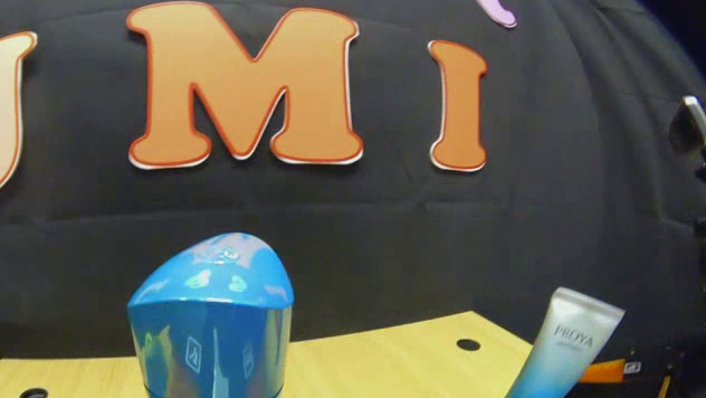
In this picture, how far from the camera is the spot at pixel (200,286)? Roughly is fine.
69 millimeters

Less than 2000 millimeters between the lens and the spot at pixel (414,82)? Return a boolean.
true

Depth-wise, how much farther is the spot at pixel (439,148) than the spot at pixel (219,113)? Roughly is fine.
200 millimeters

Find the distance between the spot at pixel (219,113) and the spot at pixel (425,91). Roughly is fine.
398 millimeters

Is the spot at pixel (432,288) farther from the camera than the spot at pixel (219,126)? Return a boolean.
true

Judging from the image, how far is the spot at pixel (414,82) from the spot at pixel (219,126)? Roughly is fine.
388 millimeters

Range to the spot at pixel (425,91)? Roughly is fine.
684 millimeters

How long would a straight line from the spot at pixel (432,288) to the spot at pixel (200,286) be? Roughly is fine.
781 millimeters

